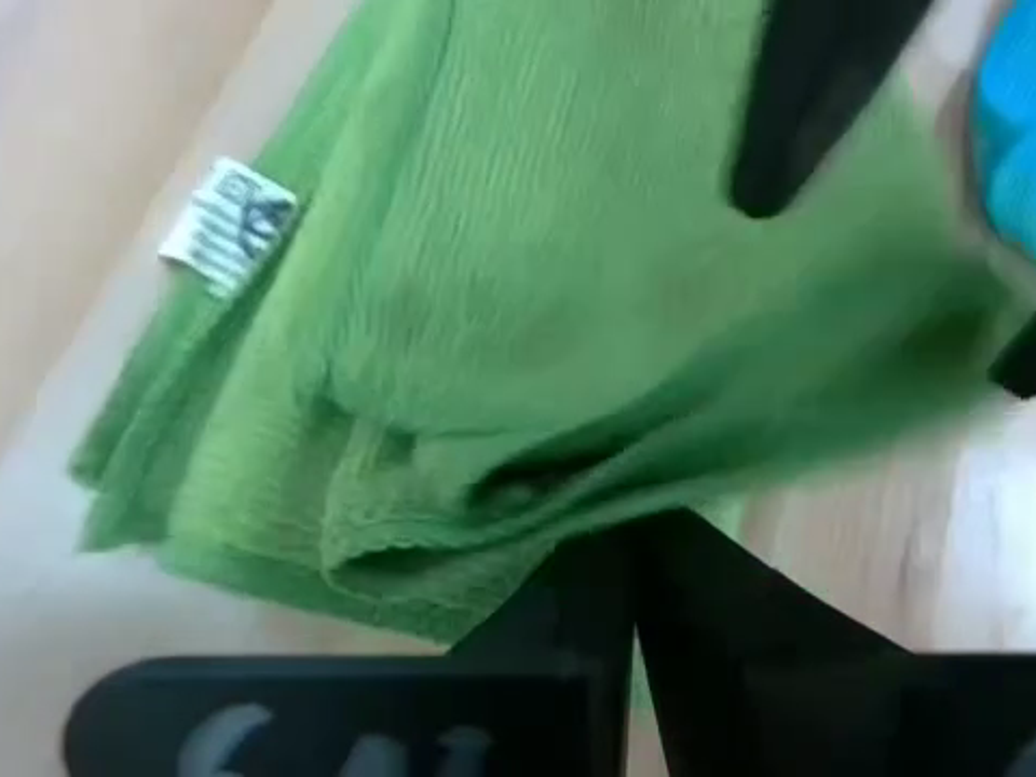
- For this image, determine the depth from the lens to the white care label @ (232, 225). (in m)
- 0.116 m.
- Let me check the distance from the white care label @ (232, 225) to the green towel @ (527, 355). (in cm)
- 5.4 cm.
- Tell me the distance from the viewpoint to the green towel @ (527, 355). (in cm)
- 11.8 cm.
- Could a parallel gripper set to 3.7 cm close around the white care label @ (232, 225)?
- Yes.
